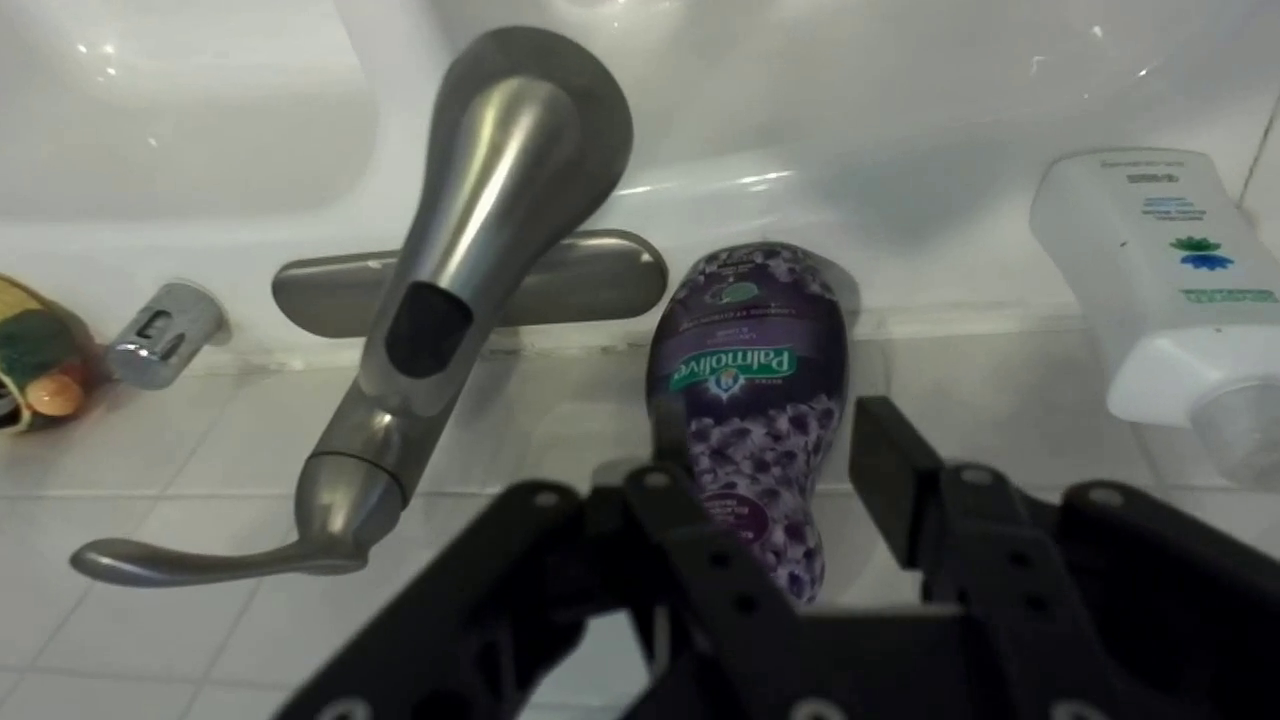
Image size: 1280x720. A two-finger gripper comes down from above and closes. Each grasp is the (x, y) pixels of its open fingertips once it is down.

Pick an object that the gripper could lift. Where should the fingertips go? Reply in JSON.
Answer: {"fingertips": [[131, 301], [193, 373]]}

